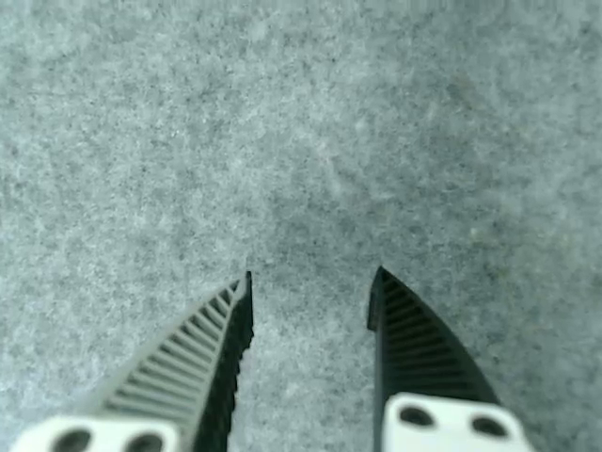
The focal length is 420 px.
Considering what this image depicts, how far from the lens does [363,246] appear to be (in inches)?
5.27

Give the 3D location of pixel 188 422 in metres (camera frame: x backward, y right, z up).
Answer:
(-0.076, -0.019, -0.035)

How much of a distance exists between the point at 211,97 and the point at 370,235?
6.6 centimetres

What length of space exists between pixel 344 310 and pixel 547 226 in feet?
0.22

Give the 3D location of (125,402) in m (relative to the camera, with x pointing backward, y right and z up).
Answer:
(-0.080, -0.032, -0.033)

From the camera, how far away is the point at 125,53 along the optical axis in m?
0.14

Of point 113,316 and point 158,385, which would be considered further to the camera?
point 113,316

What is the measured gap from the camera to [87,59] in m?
0.14

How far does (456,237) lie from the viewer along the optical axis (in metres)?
0.13

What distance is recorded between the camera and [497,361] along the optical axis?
13.4cm

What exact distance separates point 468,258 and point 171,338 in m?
0.09

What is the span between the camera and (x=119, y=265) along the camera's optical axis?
13.9 cm

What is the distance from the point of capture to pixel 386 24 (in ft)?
0.43

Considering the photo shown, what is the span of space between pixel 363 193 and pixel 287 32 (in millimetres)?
56

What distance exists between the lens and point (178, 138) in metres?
0.14

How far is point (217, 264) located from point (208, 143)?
3.9 centimetres

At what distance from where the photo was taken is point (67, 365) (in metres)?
0.14

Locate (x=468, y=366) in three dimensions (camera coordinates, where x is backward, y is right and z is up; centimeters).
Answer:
(-8.6, 3.4, -2.8)

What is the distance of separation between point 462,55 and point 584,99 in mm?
39

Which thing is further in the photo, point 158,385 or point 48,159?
point 48,159

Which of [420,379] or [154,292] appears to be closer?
[420,379]
